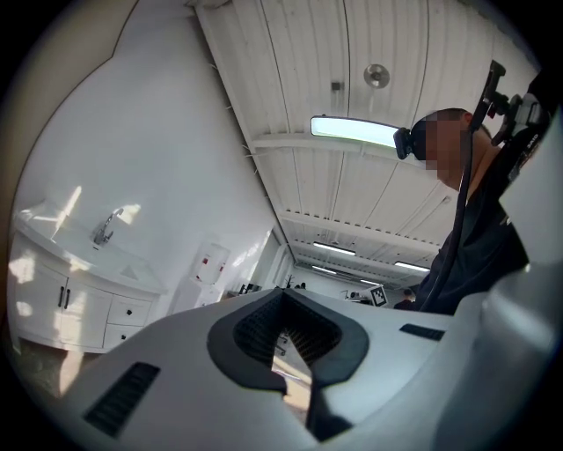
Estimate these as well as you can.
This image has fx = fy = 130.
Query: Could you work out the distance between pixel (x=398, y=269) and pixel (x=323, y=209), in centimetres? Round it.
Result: ~394 centimetres
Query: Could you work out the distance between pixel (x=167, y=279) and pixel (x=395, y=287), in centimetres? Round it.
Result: ~762 centimetres
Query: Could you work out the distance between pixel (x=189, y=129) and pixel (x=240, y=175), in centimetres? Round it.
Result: ~102 centimetres
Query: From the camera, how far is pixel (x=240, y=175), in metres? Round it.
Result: 1.98 metres or so.
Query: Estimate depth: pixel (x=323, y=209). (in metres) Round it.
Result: That's 2.81 metres.
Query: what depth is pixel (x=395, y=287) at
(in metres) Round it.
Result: Pixel (x=395, y=287) sits about 4.56 metres away.
